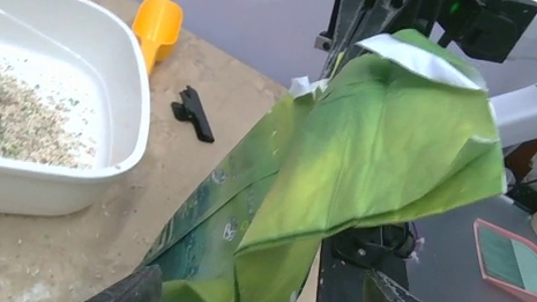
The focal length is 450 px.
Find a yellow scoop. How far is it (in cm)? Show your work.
Pixel: (157, 23)
Edges: (133, 26), (174, 43)
Size in the image = sqrt((174 - 133)^2 + (43 - 26)^2) = 44 px
True size: about 5.8 cm
Depth = focal length * true size / size in the image = 450 * 5.8 / 44 = 59.3 cm
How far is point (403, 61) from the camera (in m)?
0.164
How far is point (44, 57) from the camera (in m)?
0.502
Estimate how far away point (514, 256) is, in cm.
73.2
